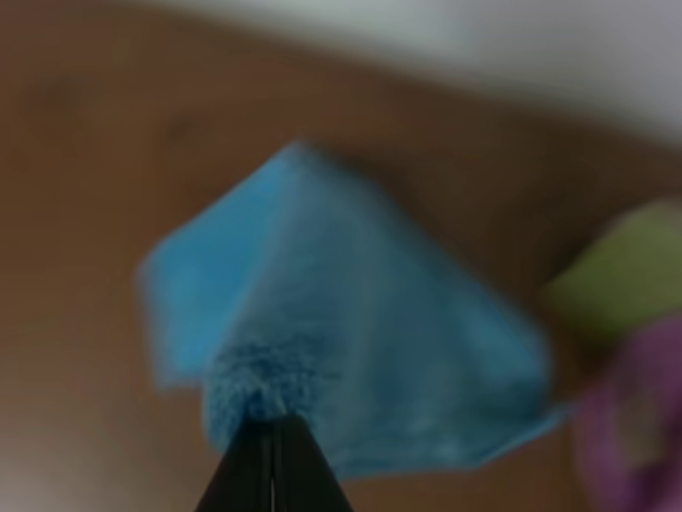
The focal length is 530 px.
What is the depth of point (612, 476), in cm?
31.0
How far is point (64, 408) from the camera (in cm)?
31.1
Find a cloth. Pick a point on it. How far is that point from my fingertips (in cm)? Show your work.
Where the fingertips would meet: at (263, 455), depth: about 9.5 cm
Cloth: at (427, 391), depth: about 30.6 cm
Forward = object depth - fingertip depth = 30.6 - 9.5 = 21.1 cm
Right of the fingertips: about 9.4 cm
Down from the fingertips: about 4.1 cm
Total distance = sqrt(forward^2 + right^2 + down^2) = sqrt(21.1^2 + 9.4^2 + 4.1^2) = 23.5 cm
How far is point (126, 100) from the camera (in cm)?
35.2
